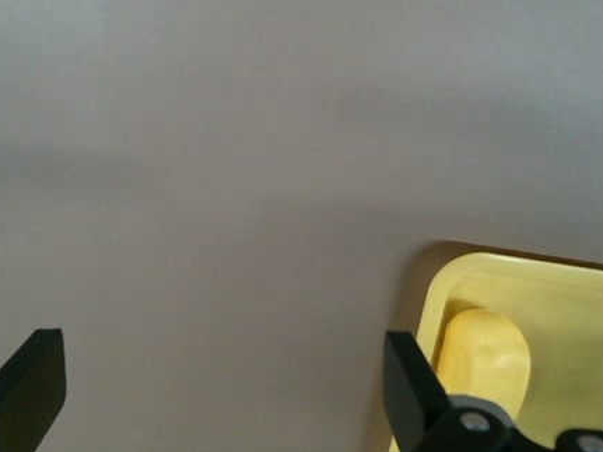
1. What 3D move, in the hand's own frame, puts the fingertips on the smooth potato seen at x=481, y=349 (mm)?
Right: 169 millimeters, down: 90 millimeters and forward: 212 millimeters
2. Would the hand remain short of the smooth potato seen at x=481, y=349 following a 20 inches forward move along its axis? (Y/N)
N
